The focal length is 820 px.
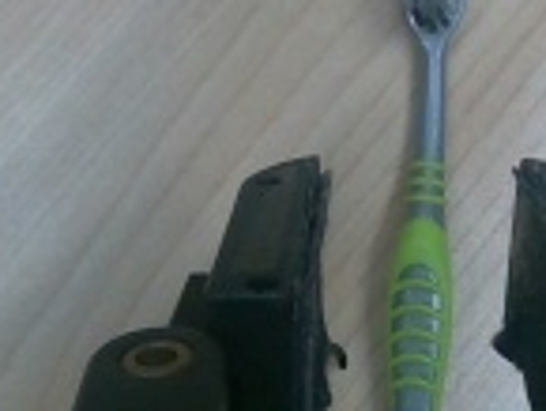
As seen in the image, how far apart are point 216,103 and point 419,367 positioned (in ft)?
0.226

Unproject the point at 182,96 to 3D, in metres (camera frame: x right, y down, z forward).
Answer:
(-0.019, -0.023, 0.176)

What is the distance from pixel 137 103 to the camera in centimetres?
17.6

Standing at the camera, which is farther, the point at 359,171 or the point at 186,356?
the point at 359,171

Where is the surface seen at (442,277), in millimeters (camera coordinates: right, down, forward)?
(34, 14, 160)

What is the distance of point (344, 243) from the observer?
17.1 centimetres

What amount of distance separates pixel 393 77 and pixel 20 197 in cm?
8.3

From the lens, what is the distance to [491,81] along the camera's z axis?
17.1cm

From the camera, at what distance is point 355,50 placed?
173mm

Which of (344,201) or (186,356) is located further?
(344,201)

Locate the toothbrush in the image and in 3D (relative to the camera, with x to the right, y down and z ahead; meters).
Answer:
(419, 299), at (0.029, 0.018, 0.159)

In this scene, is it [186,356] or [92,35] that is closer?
[186,356]

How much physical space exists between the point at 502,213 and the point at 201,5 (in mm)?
78

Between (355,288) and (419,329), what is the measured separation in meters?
0.018

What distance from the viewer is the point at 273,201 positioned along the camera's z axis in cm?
9.7

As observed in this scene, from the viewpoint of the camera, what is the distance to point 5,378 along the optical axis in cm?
17.5

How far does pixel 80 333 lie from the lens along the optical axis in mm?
174

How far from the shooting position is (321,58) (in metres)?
0.174
